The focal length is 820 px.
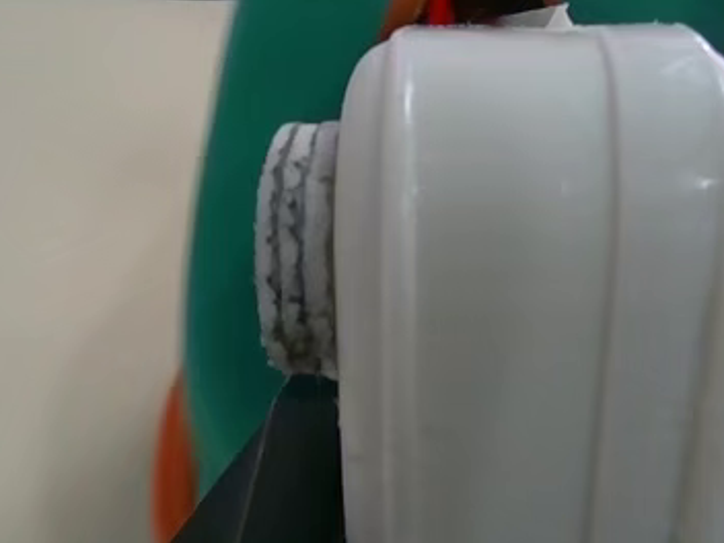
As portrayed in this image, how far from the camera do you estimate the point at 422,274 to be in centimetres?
5.7

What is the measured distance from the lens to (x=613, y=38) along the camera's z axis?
0.064 m

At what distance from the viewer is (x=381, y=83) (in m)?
0.063

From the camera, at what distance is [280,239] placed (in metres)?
0.069

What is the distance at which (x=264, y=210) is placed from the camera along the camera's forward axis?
2.77 inches

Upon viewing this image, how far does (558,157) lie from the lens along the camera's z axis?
0.191 ft

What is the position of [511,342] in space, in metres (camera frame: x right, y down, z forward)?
(0.011, 0.005, 0.057)

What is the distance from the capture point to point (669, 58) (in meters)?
0.062

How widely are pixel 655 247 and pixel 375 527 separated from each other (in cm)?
2.9

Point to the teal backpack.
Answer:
[297, 93]

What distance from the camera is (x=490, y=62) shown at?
63mm

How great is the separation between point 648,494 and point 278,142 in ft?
0.137

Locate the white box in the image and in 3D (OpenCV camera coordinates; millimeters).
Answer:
(546, 424), at (13, 11, 56)

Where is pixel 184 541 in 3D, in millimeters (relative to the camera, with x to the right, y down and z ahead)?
(-14, 21, 64)
